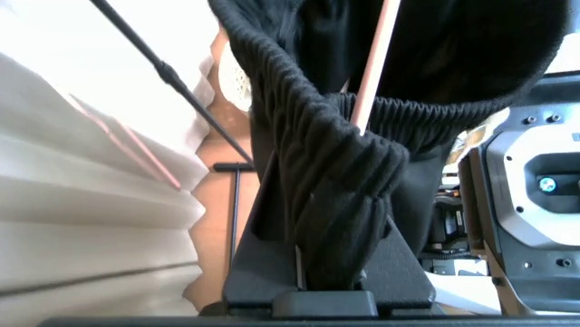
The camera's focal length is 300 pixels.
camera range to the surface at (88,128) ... 666 mm.
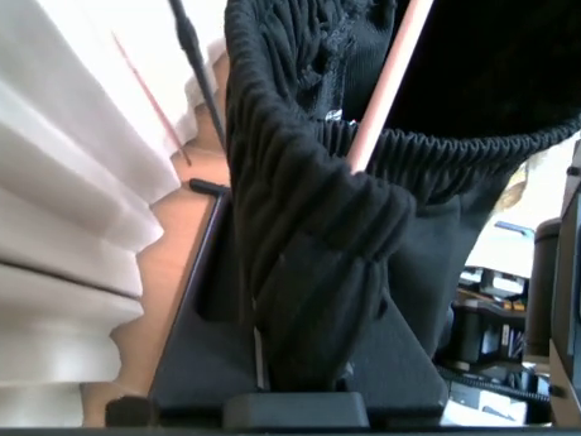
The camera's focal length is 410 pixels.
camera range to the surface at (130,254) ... 1209 mm.
